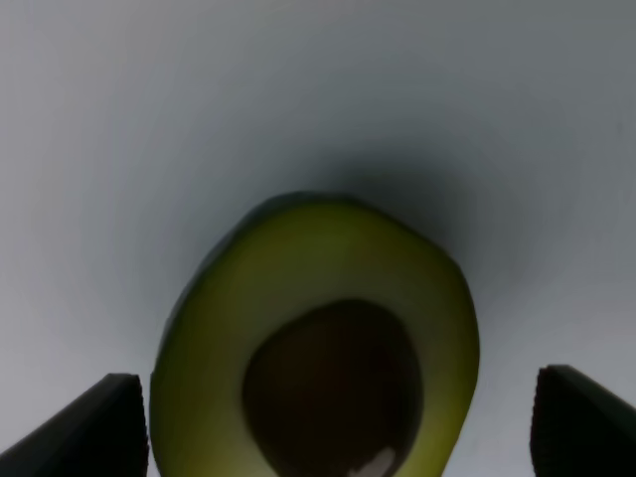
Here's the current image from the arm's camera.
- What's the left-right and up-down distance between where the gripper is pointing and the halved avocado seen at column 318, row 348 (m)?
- 0.004 metres to the left and 0.019 metres up.
